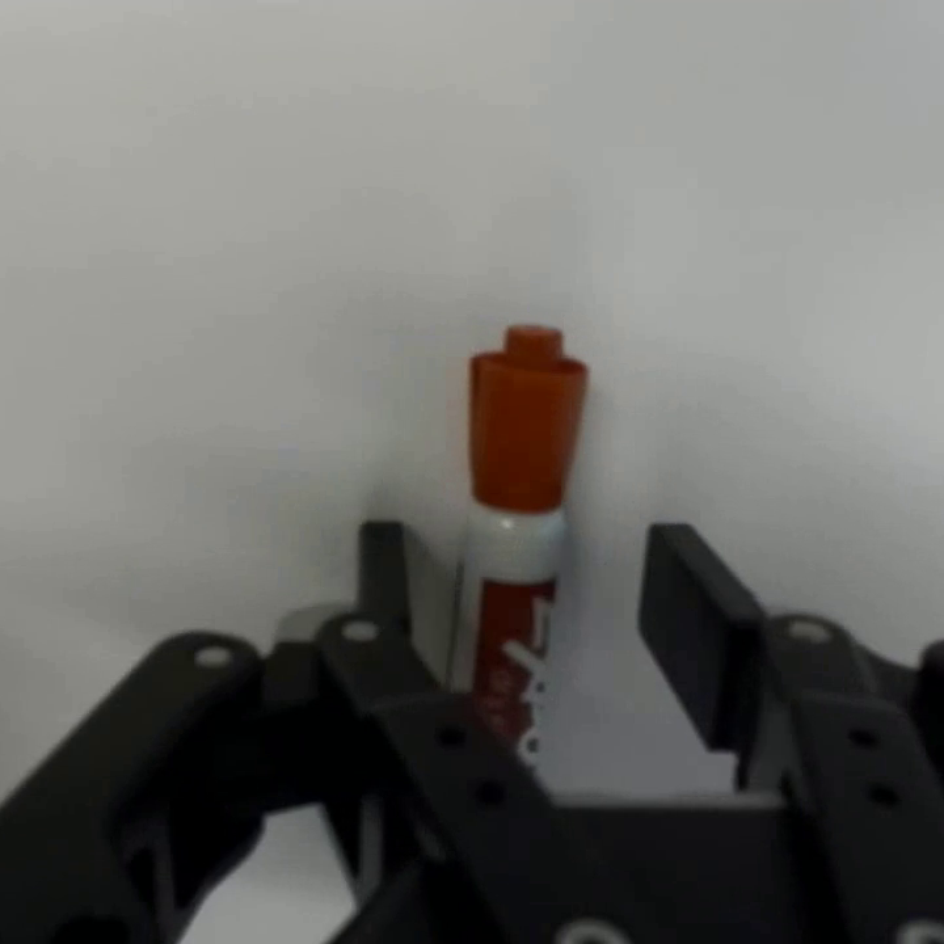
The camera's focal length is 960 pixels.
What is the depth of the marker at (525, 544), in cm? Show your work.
True size: about 1.6 cm
Endpoints: (465, 536), (563, 549)
Size in the image = sqrt((563 - 465)^2 + (549 - 536)^2) = 99 px
Depth = focal length * true size / size in the image = 960 * 1.6 / 99 = 15.5 cm
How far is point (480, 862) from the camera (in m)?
0.077
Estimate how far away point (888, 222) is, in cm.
16.4
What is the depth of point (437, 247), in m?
0.155
